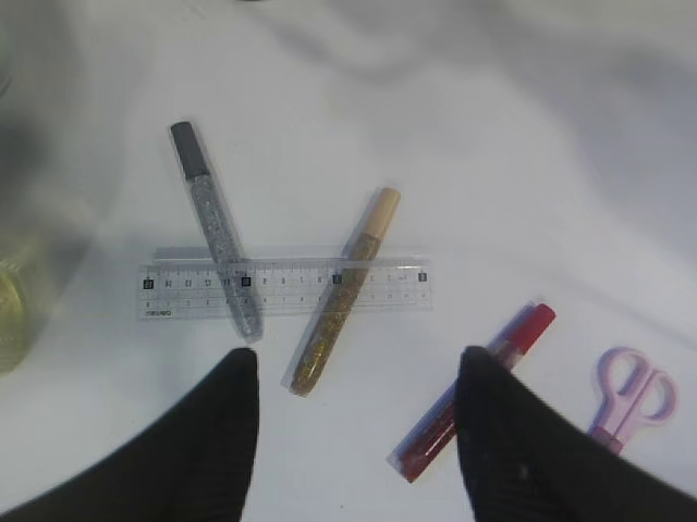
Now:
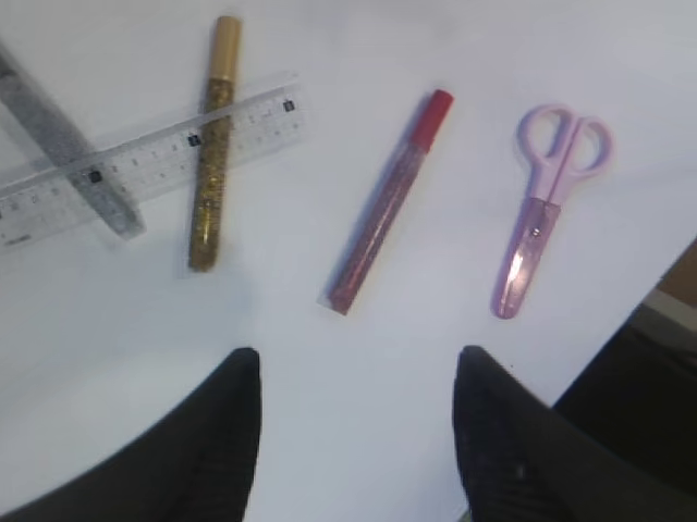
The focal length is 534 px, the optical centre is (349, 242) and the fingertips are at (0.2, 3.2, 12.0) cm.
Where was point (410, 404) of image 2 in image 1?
out of view
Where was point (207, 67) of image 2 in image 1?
[361, 222]
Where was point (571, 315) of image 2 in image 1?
out of view
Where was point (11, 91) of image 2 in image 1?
[202, 188]
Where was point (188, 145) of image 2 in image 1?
[331, 281]
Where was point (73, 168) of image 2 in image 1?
[231, 267]
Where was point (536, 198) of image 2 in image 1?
[604, 429]
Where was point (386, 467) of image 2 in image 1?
out of view
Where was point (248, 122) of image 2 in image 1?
[386, 279]
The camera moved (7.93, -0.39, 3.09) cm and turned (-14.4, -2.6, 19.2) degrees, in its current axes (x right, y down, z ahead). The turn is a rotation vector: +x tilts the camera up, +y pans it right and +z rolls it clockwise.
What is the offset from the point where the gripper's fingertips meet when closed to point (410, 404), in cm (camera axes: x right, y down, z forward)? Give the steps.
Same point in image 1: out of view, so can't triangulate
Depth: about 29.8 cm
Right of the camera = (x - centre x) * depth / focal length = (410 - 349) * 29.8 / 534 = 3.4 cm
Down from the camera = (y - centre y) * depth / focal length = (404 - 242) * 29.8 / 534 = 9.0 cm
Offset = (right, down, depth) - fingertips = (3.4, 9.0, 29.8) - (0.2, 3.2, 12.0) = (3.2, 5.8, 17.8) cm
Would closing now pinch that exact spot? no
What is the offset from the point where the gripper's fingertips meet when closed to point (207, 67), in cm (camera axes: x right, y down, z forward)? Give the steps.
Same point in image 1: (361, 222)
Lens distortion: small
With the camera's turn undone = (361, 222) rotated by (14.4, 2.6, -19.2) degrees = (355, 79)
Parallax in x = 355 - 207 = 148 px
Pixels from centre = 355 - 349 = 6 px
Depth = (focal length * move right - pixels from centre * move ahead) / parallax = (534 * 7.93 - 6 * 3.09) / 148 = (4234.62 - 18.54) / 148 = 4216.08 / 148 = 28.5 cm
Right of the camera = (x - centre x) * depth / focal length = (207 - 349) * 28.5 / 534 = -7.6 cm
Down from the camera = (y - centre y) * depth / focal length = (67 - 242) * 28.5 / 534 = -9.3 cm
Offset = (right, down, depth) - fingertips = (-7.6, -9.3, 28.5) - (0.2, 3.2, 12.0) = (-7.8, -12.5, 16.5) cm
Would closing now pinch that exact spot? no
